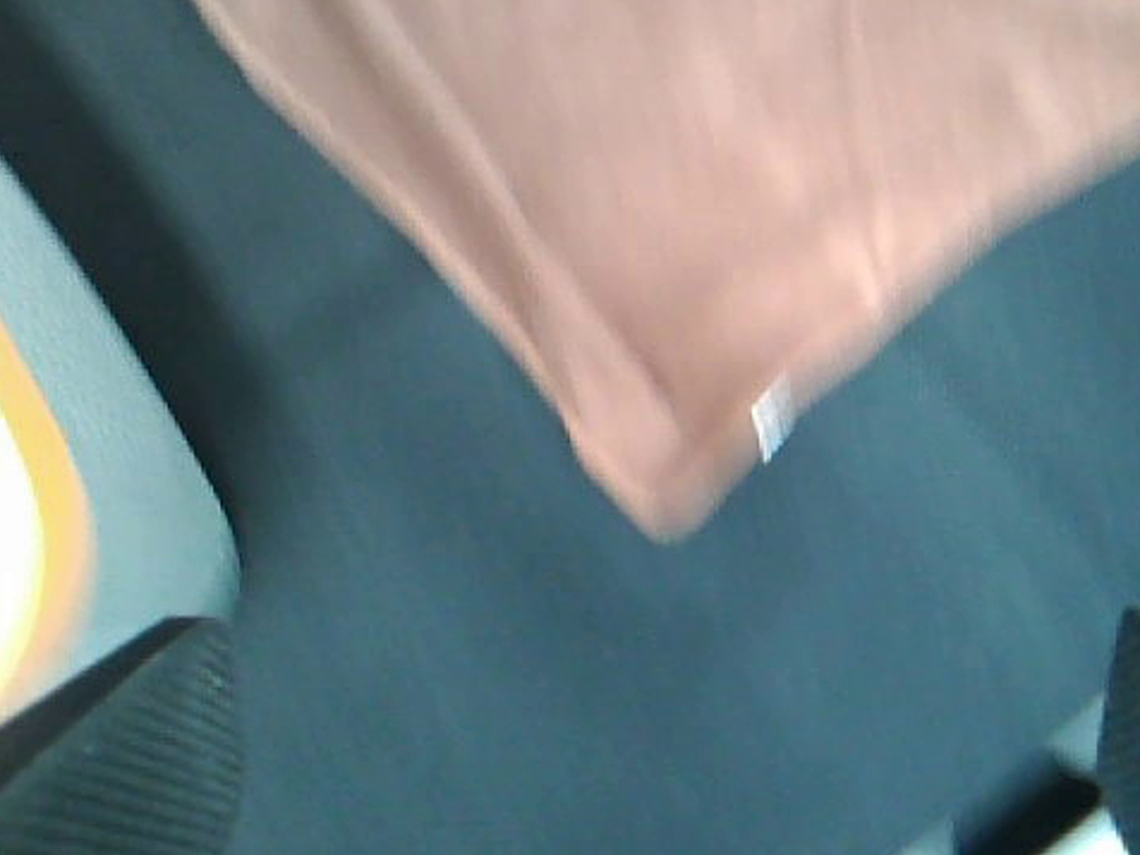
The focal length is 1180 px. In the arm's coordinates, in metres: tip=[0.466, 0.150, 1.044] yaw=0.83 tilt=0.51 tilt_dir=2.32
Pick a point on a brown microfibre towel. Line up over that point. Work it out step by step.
Brown microfibre towel: pixel (700, 116)
Where the gripper would land: (610, 595)
Offset right in the picture ≈ 0.032 m
Offset up in the picture ≈ 0.188 m
Picture right, in the arm's axes = (cos(yaw), sin(yaw)) = (cos(0.83), sin(0.83)) = (0.675, 0.738)
Picture up, in the arm's axes = (-sin(yaw), cos(yaw)) = (-0.738, 0.675)
Move = offset right × picture right + offset up × picture up = 0.032 × (0.675, 0.738) + 0.188 × (-0.738, 0.675) = (-0.117, 0.151) m
Goal = tip + move = (0.466, 0.150) + (-0.117, 0.151) = (0.349, 0.301) m
Length of the move = √((-0.117)² + 0.151²) = 0.191 m
Lined up before moving (within 0.02 m)? 0.191 ≥ 0.02, so no
